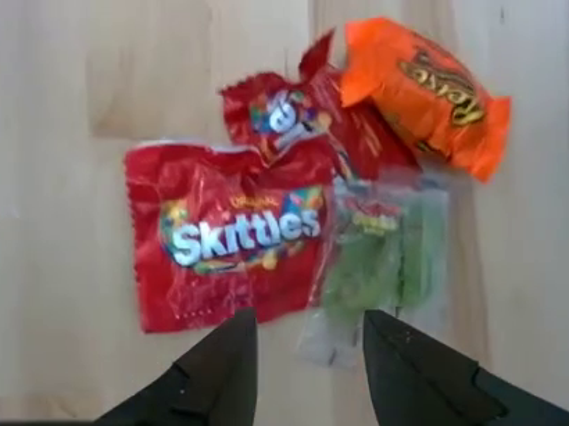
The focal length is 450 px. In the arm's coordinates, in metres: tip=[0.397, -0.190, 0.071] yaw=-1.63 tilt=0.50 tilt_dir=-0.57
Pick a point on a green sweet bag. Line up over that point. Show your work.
Green sweet bag: at (379, 264)
Going straight down, the gripper lands at: (251, 312)
Offset right in the image ~ 0.053 m
Offset up in the image ~ 0.019 m
Image right, in the arm's axes = (cos(yaw), sin(yaw)) = (cos(-1.63), sin(-1.63)) = (-0.059, -0.998)
Image up, in the arm's axes = (-sin(yaw), cos(yaw)) = (0.998, -0.059)
Move = offset right * image right + offset up * image up = 0.053 * (-0.059, -0.998) + 0.019 * (0.998, -0.059) = (0.016, -0.054) m
Goal = tip + move = (0.397, -0.190) + (0.016, -0.054) = (0.413, -0.244) m
Length of the move = sqrt(0.016**2 + (-0.054)**2) = 0.056 m
Lined up already (within 0.02 m)? 0.056 >= 0.02, so no
